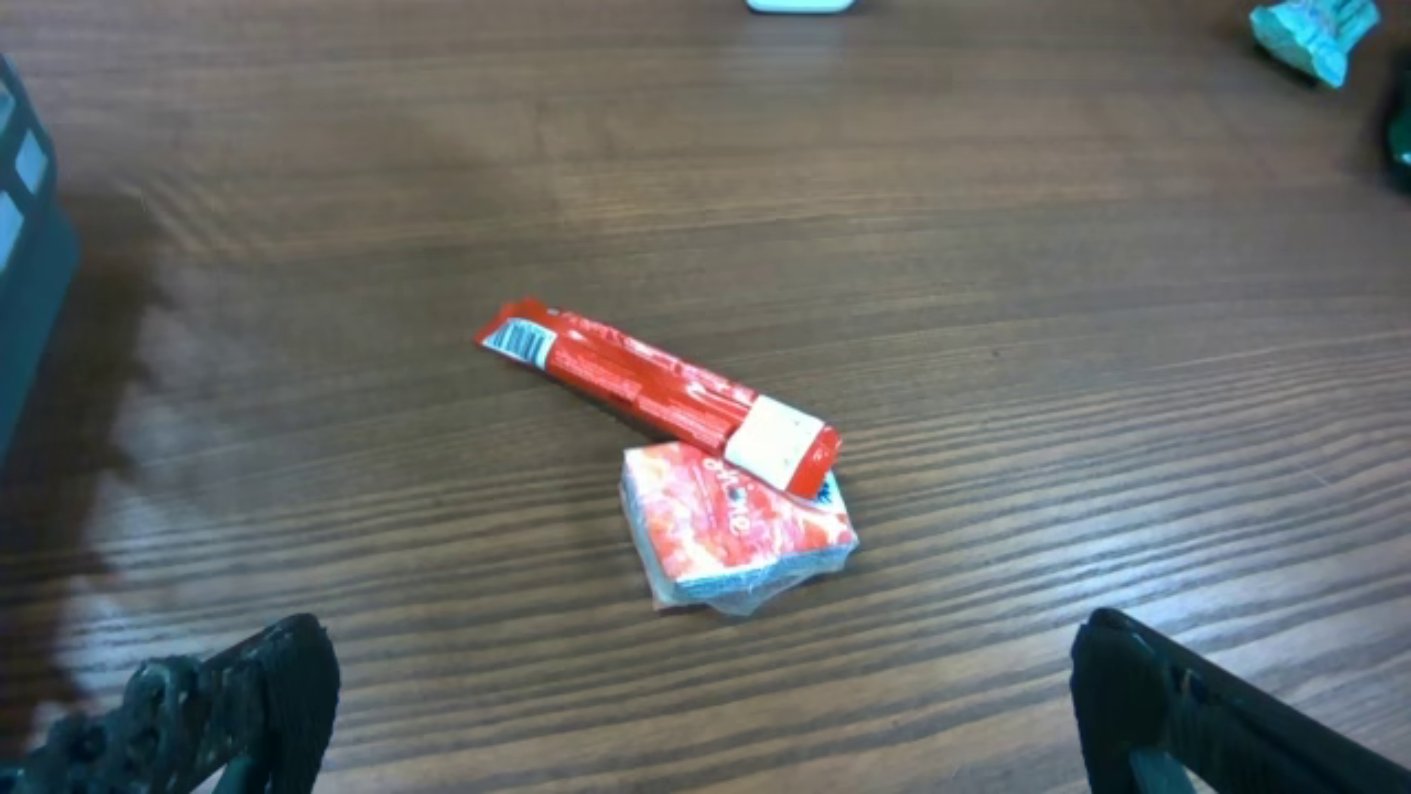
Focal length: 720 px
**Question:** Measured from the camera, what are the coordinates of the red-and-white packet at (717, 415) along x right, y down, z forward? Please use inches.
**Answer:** (0.1, 0.2, 10.0)

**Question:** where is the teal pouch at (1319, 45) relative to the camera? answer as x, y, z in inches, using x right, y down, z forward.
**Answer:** (18.5, -10.7, 21.4)

